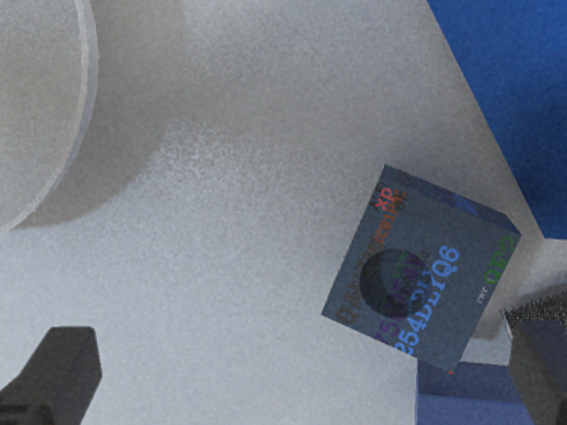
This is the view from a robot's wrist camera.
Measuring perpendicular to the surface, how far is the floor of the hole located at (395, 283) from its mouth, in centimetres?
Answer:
about 1.7cm
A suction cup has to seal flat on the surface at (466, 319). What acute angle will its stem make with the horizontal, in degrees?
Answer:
about 90 degrees
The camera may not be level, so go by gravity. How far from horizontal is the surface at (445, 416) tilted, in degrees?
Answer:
about 0 degrees
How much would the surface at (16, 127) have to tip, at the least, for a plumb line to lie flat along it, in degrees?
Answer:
about 81 degrees
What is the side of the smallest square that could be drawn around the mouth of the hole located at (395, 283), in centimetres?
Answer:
about 3.1cm
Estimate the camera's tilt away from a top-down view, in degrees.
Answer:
about 16 degrees
